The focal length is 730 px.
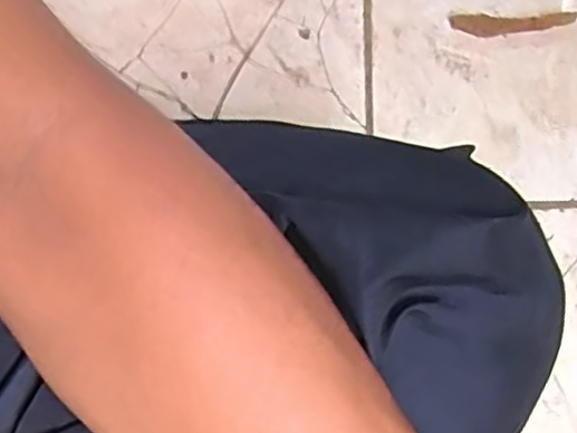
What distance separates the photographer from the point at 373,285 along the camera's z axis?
249 millimetres

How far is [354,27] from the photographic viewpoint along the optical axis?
583 mm

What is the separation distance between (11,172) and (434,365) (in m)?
0.156

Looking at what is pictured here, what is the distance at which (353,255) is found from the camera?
0.820 feet

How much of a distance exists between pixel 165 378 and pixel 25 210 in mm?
64

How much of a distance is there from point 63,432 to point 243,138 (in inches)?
5.51

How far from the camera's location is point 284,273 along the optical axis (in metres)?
0.237

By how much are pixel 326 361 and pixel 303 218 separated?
0.050 metres

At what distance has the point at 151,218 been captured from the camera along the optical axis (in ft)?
0.722

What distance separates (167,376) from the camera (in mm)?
227

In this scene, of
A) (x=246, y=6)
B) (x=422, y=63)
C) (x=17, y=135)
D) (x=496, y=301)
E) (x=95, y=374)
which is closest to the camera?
(x=17, y=135)

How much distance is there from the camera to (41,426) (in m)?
0.297

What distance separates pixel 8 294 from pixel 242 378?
75 millimetres

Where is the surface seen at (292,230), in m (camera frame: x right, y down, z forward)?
(0.002, 0.005, 0.255)

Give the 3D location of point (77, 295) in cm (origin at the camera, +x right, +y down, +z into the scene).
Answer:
(-6.1, 2.3, 22.6)

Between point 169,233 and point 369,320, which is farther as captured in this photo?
point 369,320

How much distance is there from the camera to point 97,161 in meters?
0.218

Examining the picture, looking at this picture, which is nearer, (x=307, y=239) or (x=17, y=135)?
(x=17, y=135)

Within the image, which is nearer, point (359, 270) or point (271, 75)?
point (359, 270)

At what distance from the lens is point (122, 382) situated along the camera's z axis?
232 millimetres

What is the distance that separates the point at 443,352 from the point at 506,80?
12.00 inches

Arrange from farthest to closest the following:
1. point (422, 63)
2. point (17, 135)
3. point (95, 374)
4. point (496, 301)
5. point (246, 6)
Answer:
point (246, 6) → point (422, 63) → point (496, 301) → point (95, 374) → point (17, 135)

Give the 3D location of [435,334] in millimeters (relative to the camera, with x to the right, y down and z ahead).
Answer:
(54, 43, 262)
